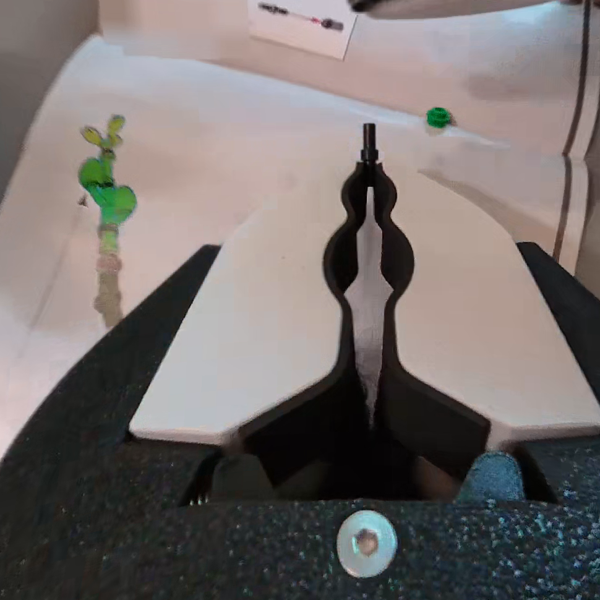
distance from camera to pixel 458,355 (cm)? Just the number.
7.4

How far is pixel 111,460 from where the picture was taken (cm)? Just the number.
7.1

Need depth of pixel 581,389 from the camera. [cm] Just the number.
6.8

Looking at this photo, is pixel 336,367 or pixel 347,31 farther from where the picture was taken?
pixel 347,31

